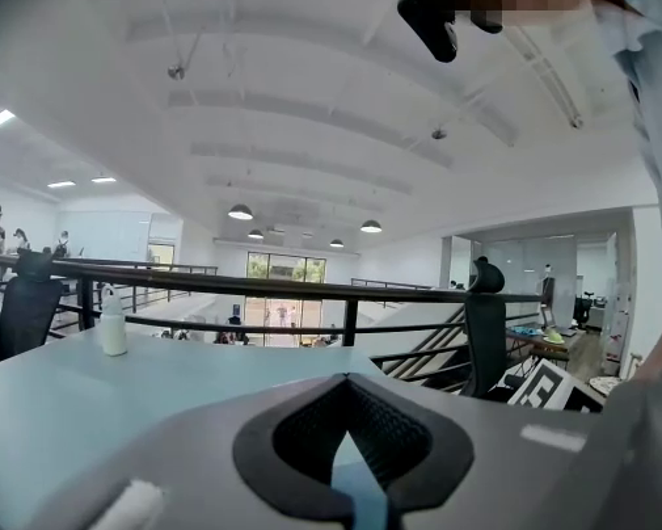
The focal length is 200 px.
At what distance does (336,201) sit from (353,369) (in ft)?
18.061

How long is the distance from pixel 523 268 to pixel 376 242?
441.5 cm

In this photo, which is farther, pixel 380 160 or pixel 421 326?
pixel 380 160

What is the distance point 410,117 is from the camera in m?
2.812

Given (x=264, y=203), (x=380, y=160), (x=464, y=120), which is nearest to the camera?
(x=464, y=120)

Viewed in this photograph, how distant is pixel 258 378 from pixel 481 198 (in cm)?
469.0

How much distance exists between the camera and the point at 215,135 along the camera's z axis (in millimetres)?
3381

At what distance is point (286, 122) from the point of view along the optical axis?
3227 mm

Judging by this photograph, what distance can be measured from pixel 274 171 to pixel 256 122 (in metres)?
1.476

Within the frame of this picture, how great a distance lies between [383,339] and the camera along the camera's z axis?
2627 mm

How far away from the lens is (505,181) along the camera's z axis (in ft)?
9.246

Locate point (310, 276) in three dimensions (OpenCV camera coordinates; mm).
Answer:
(-689, 360, 6428)

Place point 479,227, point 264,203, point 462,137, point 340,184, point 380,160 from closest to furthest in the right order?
point 462,137, point 479,227, point 380,160, point 340,184, point 264,203

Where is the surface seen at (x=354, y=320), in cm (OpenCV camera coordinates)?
(12.1, 29.0, 99.3)

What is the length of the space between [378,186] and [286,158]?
242.3cm

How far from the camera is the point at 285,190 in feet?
17.323

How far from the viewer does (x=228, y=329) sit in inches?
33.68

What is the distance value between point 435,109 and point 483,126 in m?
0.888

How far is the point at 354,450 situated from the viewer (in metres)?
0.267

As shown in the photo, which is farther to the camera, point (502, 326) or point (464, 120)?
point (464, 120)

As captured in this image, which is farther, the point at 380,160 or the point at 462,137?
the point at 380,160

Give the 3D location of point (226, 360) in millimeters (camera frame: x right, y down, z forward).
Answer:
(-364, 319, 595)

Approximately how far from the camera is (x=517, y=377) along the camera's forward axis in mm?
499
